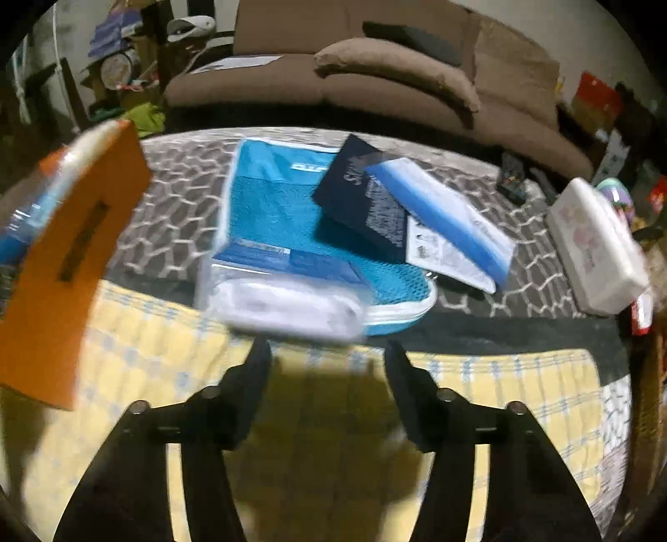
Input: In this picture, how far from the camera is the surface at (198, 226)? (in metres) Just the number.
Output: 0.223
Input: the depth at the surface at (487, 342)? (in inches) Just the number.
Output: 6.9
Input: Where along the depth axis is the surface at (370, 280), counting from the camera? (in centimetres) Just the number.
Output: 18.6
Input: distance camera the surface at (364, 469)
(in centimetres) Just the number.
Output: 12.5
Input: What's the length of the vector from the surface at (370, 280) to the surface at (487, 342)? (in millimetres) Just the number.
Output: 112
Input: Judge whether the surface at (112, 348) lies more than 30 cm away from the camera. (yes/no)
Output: no
